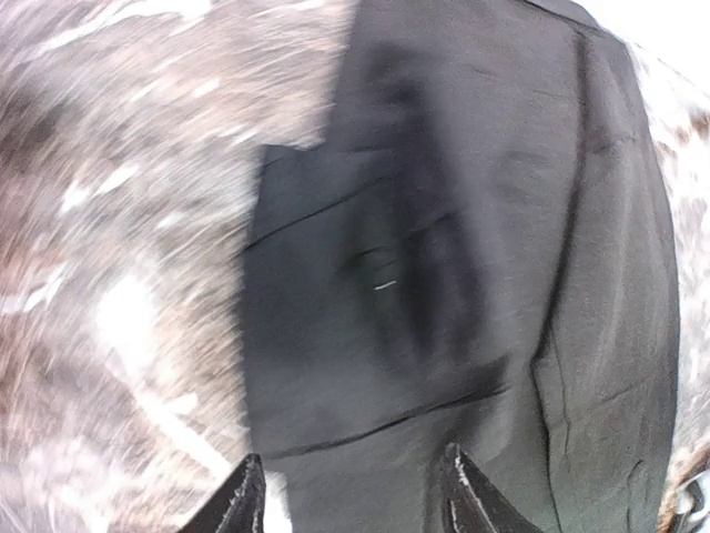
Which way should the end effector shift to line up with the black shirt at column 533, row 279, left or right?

right

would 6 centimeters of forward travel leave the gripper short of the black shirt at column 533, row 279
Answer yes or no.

yes

